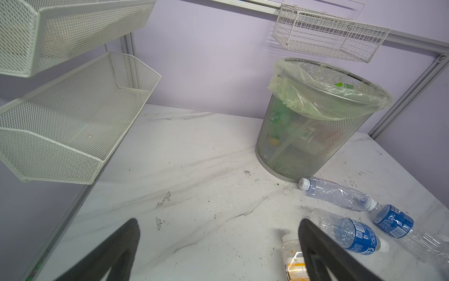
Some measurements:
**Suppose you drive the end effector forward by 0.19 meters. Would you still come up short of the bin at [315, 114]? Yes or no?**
yes

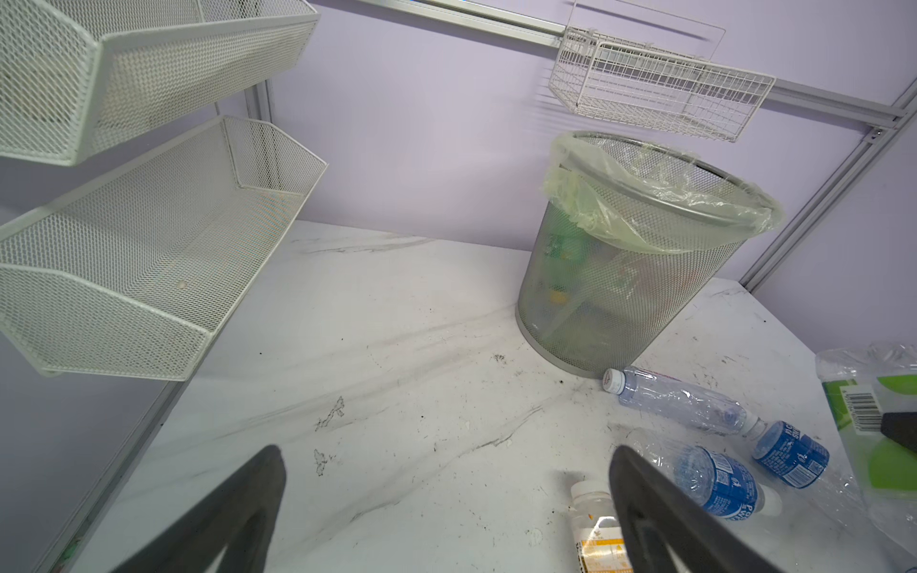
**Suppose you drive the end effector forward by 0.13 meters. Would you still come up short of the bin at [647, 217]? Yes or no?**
yes

